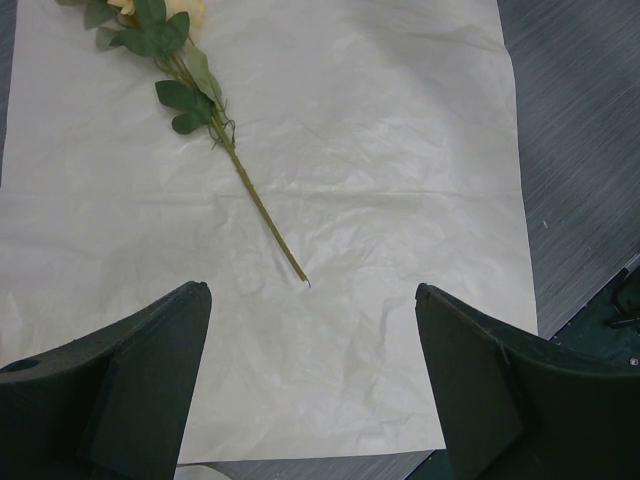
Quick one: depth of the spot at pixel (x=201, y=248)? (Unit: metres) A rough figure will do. 0.40 m.
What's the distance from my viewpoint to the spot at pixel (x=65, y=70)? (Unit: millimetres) 413 mm.
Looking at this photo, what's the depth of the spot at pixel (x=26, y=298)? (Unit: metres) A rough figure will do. 0.37 m.
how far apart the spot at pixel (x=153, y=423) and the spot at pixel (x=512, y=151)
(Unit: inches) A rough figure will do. 18 in.
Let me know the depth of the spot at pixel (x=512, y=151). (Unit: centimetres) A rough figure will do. 45 cm.
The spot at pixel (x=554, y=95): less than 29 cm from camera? No.
